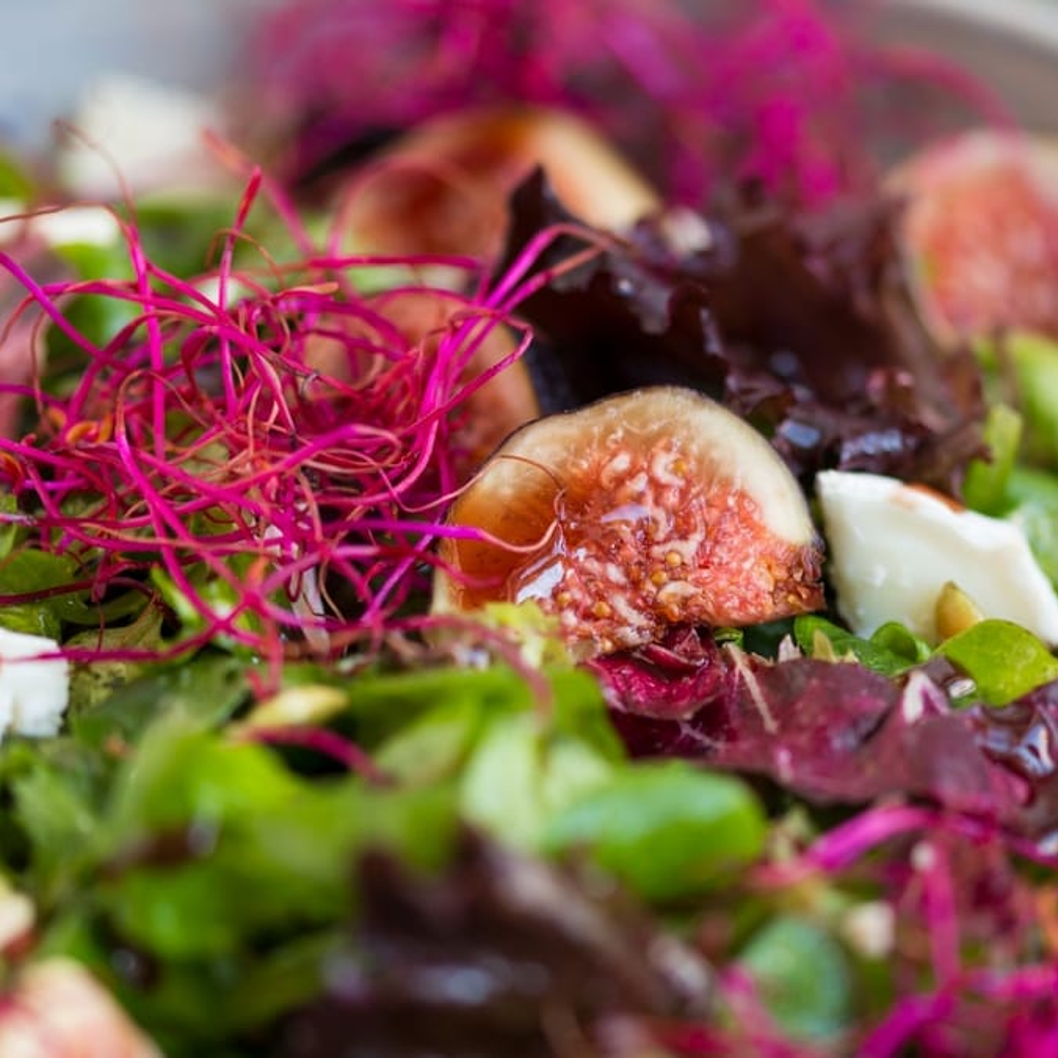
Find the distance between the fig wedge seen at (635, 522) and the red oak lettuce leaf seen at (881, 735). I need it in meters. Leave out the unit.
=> 0.046
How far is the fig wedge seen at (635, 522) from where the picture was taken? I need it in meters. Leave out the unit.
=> 0.260
